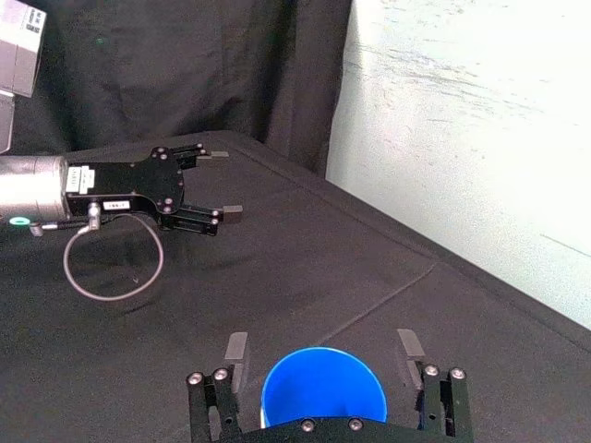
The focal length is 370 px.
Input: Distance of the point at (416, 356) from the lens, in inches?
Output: Approximately 6.3 inches
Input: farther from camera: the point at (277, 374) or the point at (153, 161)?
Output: The point at (153, 161)
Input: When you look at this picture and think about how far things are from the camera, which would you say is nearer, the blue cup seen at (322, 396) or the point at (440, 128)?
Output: The blue cup seen at (322, 396)
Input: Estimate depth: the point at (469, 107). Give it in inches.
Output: Approximately 26.5 inches
